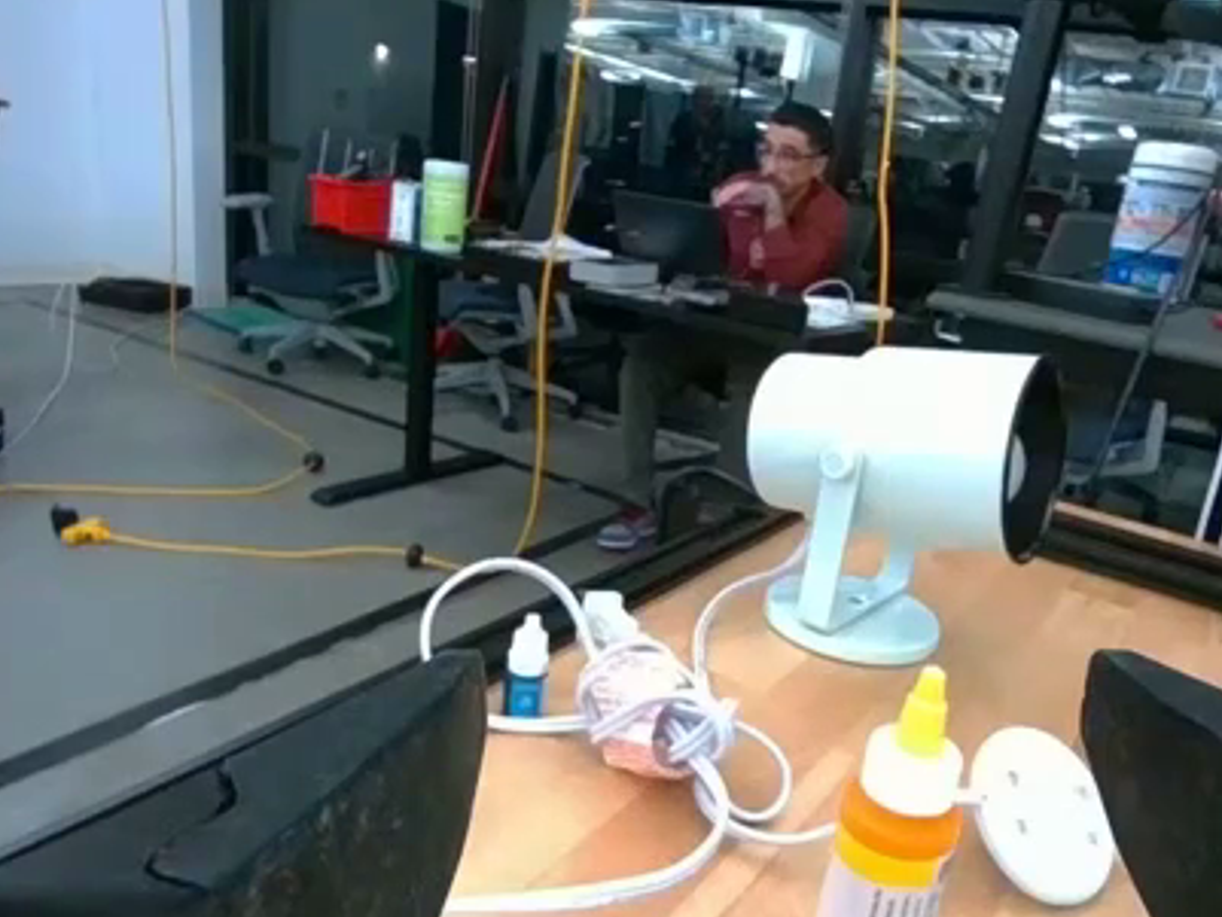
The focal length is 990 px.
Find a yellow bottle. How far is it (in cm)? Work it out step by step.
Pixel: (900, 821)
Endpoints: (835, 835), (946, 867)
Span in the image = √((946 - 835)² + (867 - 835)²) = 116 px
True span ≈ 3.3 cm
Distance = focal length × true span / span in the image = 990 × 3.3 / 116 = 28.2 cm
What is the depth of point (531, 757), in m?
0.42
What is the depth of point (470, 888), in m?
0.34
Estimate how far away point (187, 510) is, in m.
2.76
